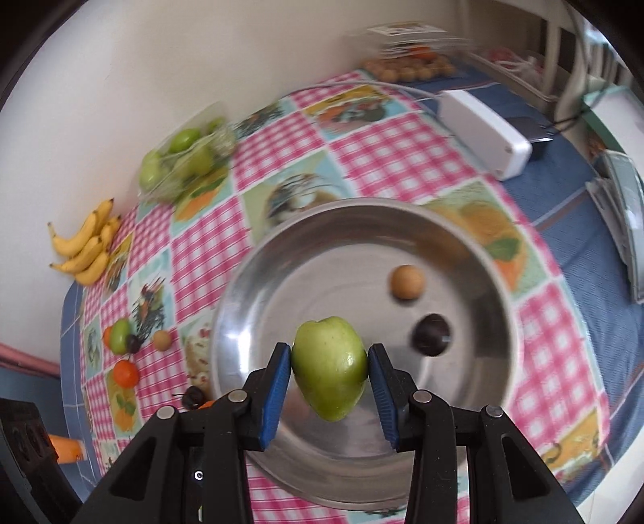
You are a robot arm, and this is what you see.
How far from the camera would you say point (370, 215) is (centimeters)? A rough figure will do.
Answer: 19 cm
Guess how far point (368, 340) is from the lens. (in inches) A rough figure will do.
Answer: 7 in
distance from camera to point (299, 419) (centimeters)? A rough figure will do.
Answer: 18 cm
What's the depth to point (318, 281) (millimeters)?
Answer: 214 mm
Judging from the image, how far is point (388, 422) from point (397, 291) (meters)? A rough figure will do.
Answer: 0.12 m
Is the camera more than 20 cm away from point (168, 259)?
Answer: Yes
